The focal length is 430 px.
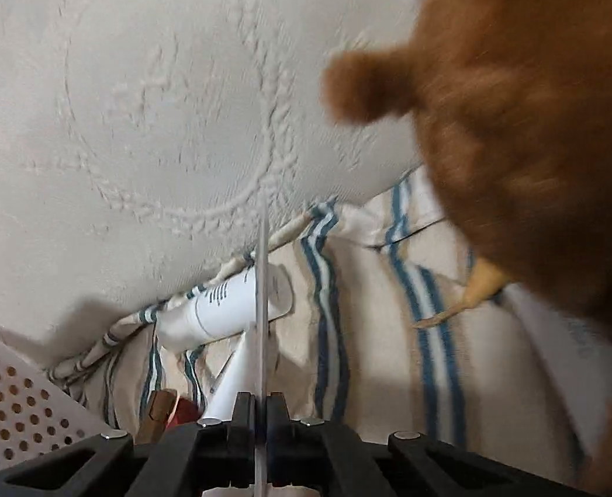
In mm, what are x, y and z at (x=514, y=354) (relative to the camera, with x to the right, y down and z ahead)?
(73, 34, 136)

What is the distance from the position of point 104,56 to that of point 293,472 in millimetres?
230

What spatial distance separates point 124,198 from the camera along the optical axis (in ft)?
0.84

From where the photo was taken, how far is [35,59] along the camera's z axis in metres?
0.22

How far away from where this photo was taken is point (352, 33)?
19.1 cm

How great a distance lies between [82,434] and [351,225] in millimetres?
193

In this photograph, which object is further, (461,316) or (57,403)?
(57,403)

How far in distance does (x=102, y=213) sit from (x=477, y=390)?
0.24 metres

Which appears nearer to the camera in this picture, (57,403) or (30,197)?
(57,403)

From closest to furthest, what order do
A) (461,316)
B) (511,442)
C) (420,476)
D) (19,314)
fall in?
(420,476) < (511,442) < (461,316) < (19,314)

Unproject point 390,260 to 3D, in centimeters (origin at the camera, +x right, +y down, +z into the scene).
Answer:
(3.9, 0.5, 20.0)

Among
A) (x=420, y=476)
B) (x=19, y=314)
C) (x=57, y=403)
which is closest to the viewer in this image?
(x=420, y=476)

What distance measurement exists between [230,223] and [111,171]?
0.08m

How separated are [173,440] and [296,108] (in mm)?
174

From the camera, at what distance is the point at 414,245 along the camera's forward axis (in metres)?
0.19

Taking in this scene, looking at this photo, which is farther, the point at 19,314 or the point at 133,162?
the point at 19,314

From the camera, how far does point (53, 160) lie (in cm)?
24.9

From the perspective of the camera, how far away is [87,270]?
0.29 metres

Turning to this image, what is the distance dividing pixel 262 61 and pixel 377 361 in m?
0.15

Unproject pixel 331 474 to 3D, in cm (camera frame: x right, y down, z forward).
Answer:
(0.6, 4.2, 7.5)

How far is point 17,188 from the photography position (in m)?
0.27

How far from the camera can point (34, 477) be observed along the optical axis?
0.203ft

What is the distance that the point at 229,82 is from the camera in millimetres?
211
